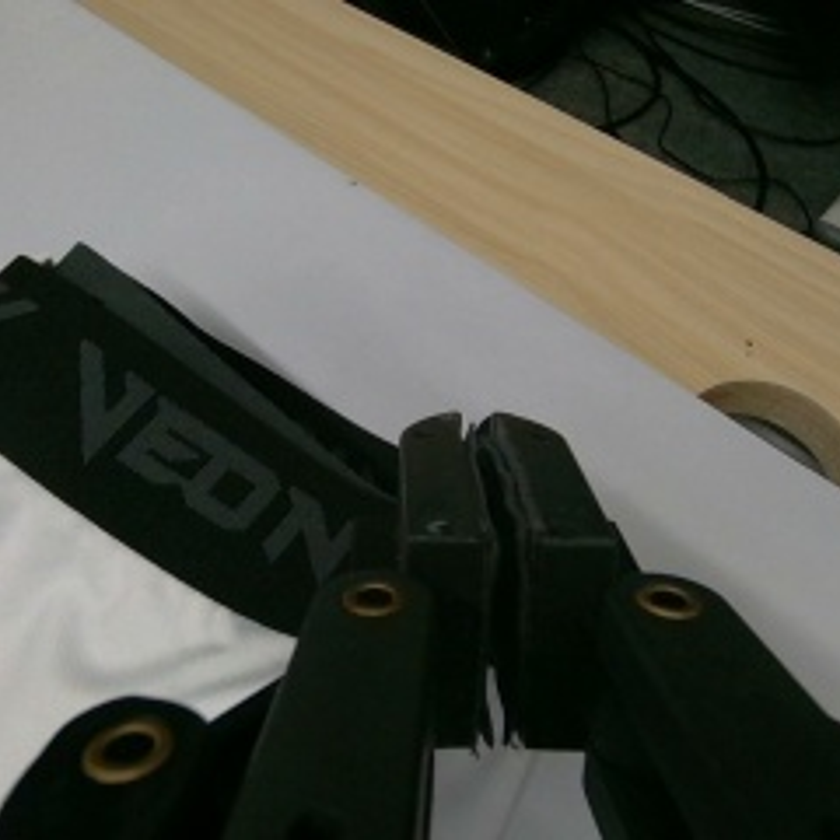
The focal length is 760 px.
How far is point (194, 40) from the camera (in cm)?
33.2
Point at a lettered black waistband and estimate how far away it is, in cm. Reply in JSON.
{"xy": [180, 446], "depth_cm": 15.6}
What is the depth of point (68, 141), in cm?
26.3
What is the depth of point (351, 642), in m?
0.066
